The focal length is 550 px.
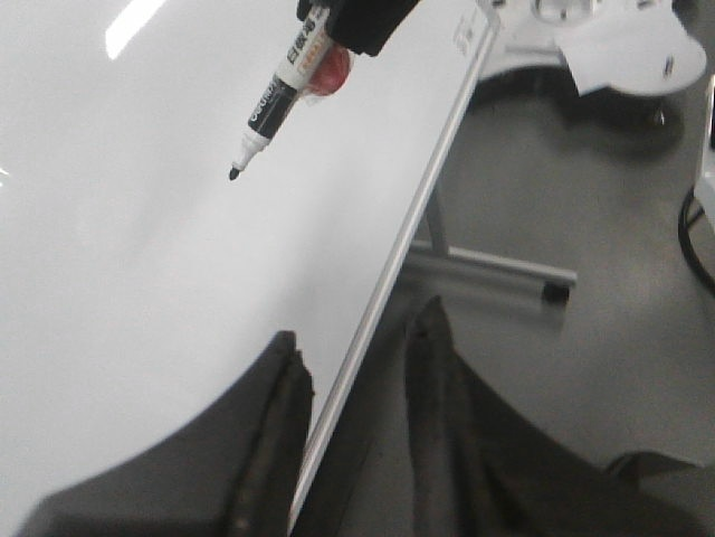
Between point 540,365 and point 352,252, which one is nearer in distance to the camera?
point 352,252

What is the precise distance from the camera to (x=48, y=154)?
34.3 cm

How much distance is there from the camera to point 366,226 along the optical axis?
0.501 meters

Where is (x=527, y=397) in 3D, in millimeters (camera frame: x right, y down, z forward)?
(362, 328, 1176)

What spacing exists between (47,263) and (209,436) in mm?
307

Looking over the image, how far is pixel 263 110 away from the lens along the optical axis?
10.34 inches

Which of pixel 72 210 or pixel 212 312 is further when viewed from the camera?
pixel 212 312

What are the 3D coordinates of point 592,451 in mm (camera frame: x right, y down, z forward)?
(457, 405, 1078)

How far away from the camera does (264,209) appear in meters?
0.426

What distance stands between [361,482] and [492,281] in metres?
0.592

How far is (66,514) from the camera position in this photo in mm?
55

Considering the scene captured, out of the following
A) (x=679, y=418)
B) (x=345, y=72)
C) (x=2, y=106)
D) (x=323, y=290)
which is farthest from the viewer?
(x=679, y=418)

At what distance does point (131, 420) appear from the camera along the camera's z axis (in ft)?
1.139

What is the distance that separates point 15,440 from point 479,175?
1.516 m

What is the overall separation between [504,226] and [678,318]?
47.4 cm

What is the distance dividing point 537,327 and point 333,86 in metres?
1.150

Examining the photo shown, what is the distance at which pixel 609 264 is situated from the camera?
138.1 cm

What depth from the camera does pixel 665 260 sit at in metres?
1.359

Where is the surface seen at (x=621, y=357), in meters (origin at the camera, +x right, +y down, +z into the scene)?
(0.578, 0.250, 1.213)

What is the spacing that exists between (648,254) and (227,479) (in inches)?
59.38

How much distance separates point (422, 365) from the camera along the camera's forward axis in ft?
0.358

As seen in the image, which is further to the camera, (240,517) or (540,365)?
(540,365)

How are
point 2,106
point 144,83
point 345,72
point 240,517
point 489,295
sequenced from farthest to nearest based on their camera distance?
point 489,295, point 144,83, point 2,106, point 345,72, point 240,517
